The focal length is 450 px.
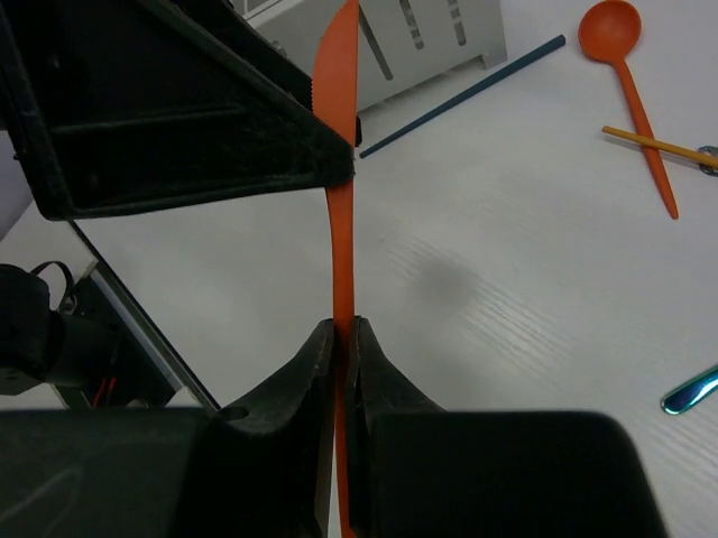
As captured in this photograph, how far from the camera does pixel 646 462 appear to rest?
0.799ft

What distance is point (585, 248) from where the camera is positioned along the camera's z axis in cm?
29.4

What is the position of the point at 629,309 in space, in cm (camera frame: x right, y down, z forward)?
(16.6, 2.3, 27.2)

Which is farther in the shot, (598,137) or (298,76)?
(598,137)

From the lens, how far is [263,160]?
13.1cm

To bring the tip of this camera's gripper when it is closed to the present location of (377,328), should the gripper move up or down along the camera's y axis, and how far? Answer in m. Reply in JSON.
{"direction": "down", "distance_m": 0.023}

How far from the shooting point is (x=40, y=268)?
1.693ft

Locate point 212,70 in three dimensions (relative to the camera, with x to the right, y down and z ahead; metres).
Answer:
(-0.041, -0.055, 0.120)

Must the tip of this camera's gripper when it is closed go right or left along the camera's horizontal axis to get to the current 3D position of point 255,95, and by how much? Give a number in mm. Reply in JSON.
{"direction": "left", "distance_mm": 24}

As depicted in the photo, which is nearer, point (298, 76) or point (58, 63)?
point (58, 63)

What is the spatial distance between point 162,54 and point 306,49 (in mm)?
230

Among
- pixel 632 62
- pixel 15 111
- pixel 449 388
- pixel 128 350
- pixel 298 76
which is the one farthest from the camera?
pixel 128 350

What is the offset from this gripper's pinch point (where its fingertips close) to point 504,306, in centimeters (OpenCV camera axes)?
(10.3, 0.4, 15.3)

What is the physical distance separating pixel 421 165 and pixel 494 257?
0.102 meters

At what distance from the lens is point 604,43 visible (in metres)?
0.328

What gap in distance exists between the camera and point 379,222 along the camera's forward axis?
14.29 inches

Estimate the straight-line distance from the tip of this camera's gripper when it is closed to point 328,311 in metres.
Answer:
0.207

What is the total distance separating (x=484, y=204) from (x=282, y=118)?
0.236 m

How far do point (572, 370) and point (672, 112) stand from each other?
0.191 metres

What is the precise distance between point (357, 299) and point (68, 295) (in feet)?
1.118

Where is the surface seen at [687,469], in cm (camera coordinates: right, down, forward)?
(17.6, 10.6, 23.6)

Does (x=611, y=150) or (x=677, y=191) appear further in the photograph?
(x=611, y=150)

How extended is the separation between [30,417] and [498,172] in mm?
341

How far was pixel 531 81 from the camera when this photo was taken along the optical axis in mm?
351

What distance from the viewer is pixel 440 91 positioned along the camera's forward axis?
1.252 ft

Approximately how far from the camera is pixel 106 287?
46.5cm

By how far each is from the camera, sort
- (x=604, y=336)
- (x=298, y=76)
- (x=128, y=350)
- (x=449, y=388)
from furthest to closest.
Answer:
1. (x=128, y=350)
2. (x=449, y=388)
3. (x=604, y=336)
4. (x=298, y=76)
